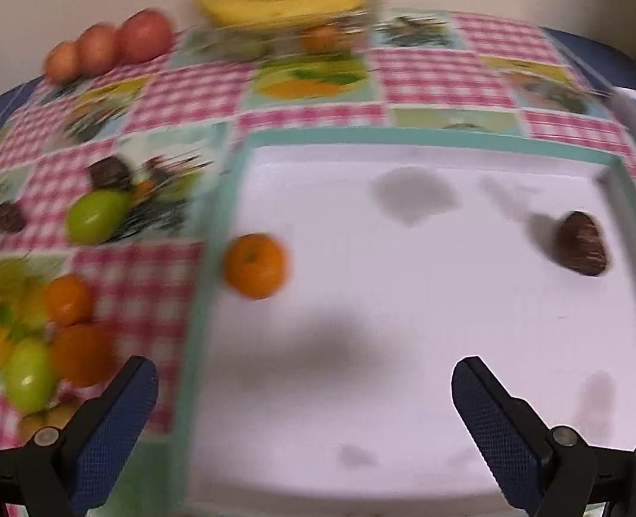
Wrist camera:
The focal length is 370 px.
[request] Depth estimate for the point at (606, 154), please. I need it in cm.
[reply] 20.7 cm.
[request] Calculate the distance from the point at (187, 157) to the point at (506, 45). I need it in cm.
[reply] 38.4 cm.
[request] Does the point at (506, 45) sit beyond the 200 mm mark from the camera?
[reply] Yes.
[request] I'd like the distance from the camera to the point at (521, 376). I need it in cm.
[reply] 16.7 cm.
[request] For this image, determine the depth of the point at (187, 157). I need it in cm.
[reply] 27.4 cm.
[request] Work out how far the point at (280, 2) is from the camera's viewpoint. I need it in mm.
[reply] 284 mm.
